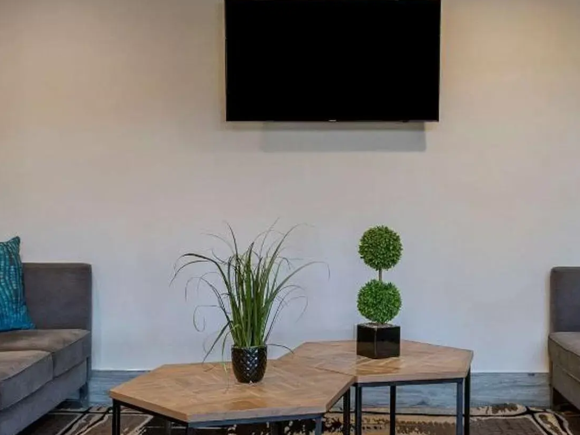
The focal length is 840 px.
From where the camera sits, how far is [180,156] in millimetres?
5159

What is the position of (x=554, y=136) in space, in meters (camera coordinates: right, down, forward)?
(1.61, -0.49, 5.10)

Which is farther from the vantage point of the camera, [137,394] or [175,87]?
[175,87]

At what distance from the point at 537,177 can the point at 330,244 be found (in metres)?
1.32

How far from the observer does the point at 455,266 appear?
5086 mm

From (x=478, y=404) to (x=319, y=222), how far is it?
4.74 feet

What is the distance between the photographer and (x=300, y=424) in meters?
4.46

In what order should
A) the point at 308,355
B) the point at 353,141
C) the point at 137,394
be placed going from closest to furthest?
the point at 137,394 < the point at 308,355 < the point at 353,141

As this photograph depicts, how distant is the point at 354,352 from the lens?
3757 mm

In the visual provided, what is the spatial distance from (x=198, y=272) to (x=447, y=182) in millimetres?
1606

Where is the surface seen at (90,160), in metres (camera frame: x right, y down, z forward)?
(-1.20, -0.34, 5.17)

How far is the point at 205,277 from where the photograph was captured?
5139 mm

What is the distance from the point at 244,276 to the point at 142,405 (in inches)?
27.7

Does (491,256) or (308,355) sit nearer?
(308,355)

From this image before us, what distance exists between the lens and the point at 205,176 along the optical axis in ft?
16.9

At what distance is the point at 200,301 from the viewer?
5138 millimetres

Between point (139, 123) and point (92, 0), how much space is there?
0.78 meters

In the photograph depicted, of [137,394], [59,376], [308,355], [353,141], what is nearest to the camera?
[137,394]

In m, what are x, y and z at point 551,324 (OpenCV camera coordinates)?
(1.58, 0.65, 5.00)

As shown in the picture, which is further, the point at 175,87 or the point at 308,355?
the point at 175,87

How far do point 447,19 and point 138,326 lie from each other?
2638mm

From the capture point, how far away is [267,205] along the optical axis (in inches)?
202

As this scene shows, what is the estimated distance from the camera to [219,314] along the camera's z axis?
5160 mm
